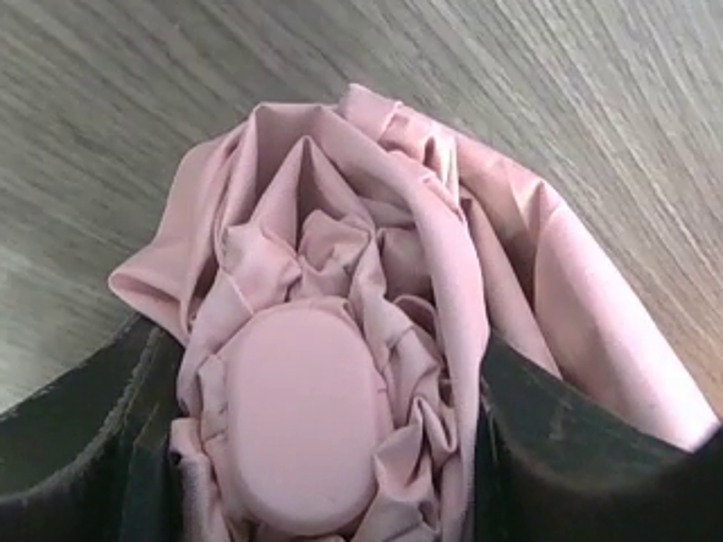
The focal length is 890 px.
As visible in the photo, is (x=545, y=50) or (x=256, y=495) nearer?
(x=256, y=495)

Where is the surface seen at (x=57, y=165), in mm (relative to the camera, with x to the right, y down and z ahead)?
(-53, -18, 151)

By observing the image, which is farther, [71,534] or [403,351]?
[403,351]

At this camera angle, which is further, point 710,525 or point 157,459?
point 157,459

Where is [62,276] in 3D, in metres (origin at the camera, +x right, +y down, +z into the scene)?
(-0.056, 0.001, 0.165)

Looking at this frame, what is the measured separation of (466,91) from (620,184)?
0.249ft

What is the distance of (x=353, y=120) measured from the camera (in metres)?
0.11

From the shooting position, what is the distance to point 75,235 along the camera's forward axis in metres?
0.16

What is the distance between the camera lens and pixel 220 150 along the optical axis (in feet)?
0.37

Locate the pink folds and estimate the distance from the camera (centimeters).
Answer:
(455, 217), 10.1 centimeters

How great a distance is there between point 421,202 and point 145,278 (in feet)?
0.12

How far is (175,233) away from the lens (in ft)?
0.37

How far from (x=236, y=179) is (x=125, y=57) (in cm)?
5.2

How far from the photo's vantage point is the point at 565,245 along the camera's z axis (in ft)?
0.35

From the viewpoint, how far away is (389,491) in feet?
0.29

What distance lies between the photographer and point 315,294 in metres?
0.10

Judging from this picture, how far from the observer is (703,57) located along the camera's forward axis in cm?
23.8
